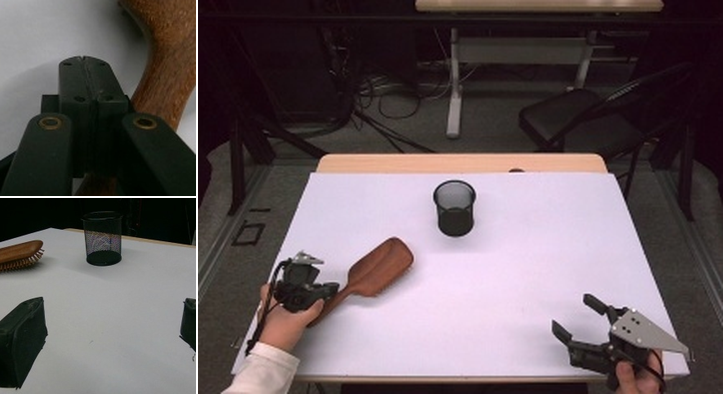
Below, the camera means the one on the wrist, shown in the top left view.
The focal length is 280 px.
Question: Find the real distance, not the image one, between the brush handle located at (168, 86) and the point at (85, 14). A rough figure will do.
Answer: 5 cm

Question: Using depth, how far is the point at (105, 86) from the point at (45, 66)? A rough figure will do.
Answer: 4 cm

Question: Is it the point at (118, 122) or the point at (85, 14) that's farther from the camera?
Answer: the point at (85, 14)

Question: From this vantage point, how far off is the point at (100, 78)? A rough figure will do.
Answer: 9 cm

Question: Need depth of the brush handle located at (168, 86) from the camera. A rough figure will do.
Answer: 9 cm

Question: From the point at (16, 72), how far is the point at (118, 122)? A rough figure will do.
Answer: 5 cm

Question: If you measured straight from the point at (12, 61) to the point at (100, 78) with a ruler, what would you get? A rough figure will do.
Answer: 4 cm

